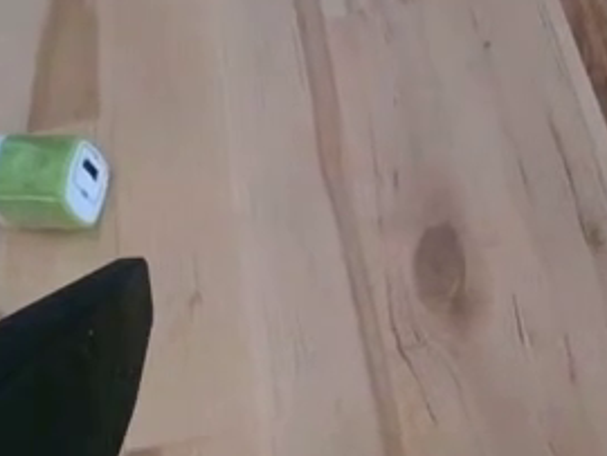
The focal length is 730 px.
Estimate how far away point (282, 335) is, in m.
0.24
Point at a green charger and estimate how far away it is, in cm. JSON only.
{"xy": [41, 180], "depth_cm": 24.6}
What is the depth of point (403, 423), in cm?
21.9
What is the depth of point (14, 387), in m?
0.07
